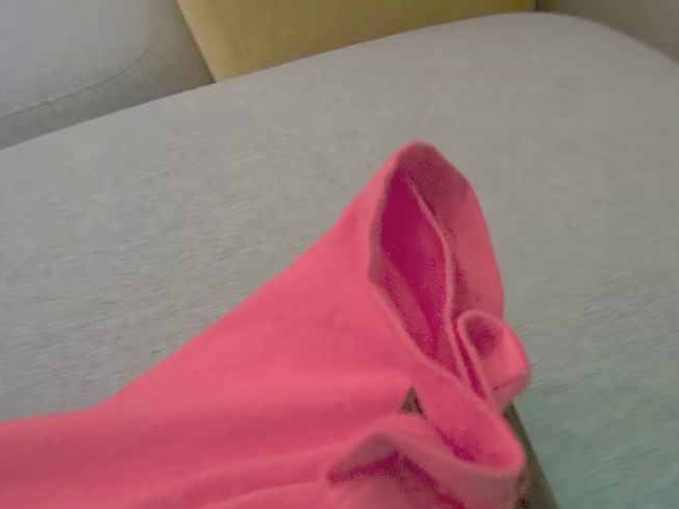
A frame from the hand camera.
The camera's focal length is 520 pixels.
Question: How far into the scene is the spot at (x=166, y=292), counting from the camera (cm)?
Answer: Around 21.7 cm.

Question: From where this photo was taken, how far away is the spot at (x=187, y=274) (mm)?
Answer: Around 221 mm.

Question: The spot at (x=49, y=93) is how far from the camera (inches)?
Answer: Around 20.3 in.

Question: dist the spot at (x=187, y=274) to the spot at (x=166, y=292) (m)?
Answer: Around 0.011 m.

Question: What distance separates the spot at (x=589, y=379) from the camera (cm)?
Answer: Around 14.7 cm.

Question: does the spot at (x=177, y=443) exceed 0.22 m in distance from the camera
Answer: No.

